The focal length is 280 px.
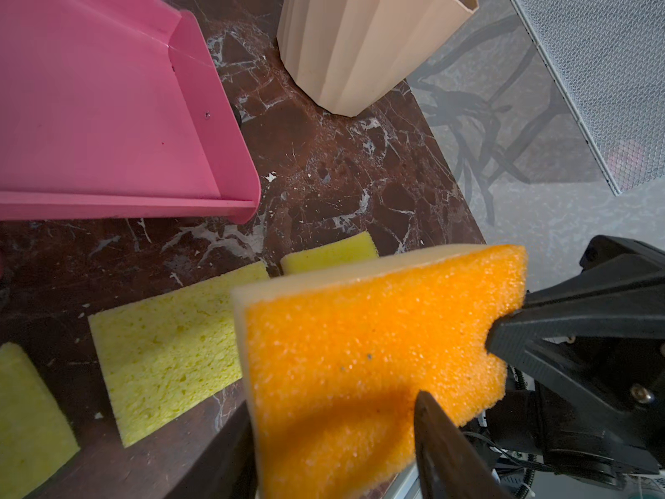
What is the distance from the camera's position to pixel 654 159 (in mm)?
398

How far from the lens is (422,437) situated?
7.3 centimetres

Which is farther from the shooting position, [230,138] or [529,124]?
[529,124]

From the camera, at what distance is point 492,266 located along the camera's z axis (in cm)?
10.7

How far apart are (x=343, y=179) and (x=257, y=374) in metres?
0.33

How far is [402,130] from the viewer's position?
1.643ft

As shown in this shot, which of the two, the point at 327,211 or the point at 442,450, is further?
the point at 327,211

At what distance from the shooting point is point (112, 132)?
18.6cm

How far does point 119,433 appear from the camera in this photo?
0.17 m

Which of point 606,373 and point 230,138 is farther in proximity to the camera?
point 230,138

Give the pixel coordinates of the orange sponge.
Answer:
(351, 366)

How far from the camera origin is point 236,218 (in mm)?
228

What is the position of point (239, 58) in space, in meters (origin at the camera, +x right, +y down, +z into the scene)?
(-0.110, -0.212, 0.333)

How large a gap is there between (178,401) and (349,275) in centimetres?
17.0

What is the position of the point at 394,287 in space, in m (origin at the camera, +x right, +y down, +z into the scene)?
(0.018, 0.010, 0.083)

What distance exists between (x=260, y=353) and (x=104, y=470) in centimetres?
18.4

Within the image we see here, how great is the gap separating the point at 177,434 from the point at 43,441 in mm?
69

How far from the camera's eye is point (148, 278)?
21.0cm
